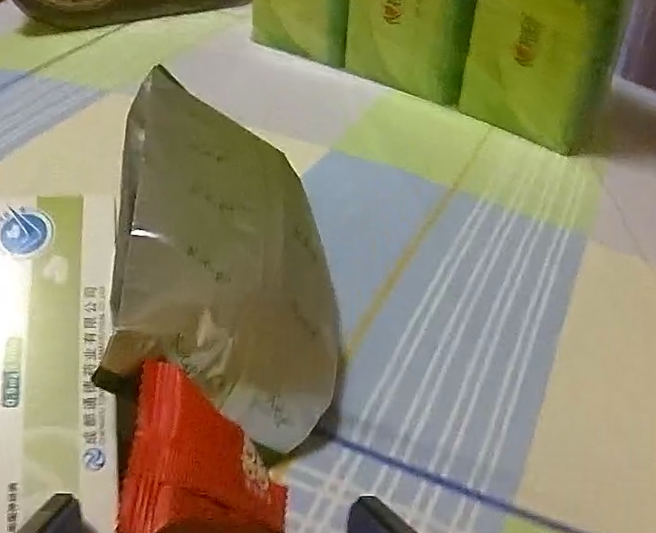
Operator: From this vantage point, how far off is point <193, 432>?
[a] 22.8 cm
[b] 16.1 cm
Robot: b
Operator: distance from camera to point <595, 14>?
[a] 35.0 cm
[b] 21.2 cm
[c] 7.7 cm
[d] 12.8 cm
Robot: a
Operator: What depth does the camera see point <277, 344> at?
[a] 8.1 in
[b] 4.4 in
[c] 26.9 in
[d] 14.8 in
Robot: a
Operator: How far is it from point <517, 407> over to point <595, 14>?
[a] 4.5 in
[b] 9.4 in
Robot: b
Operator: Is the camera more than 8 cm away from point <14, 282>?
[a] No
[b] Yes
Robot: b
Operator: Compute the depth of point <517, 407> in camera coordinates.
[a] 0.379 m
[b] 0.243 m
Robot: b
